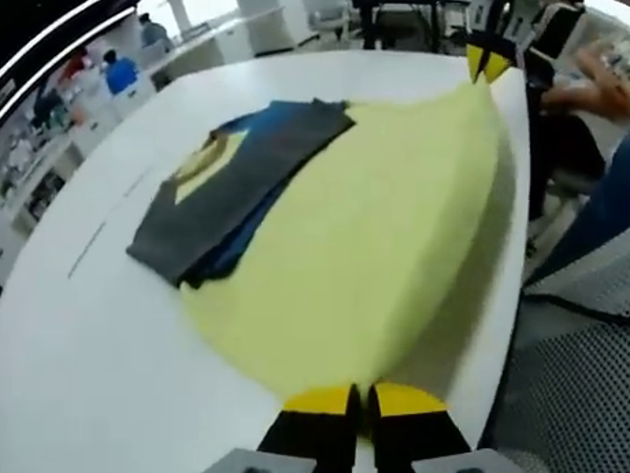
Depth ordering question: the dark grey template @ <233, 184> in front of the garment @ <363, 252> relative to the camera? no
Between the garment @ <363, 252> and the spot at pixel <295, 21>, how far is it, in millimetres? It's about 4034 millimetres.
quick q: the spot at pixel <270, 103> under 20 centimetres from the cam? no
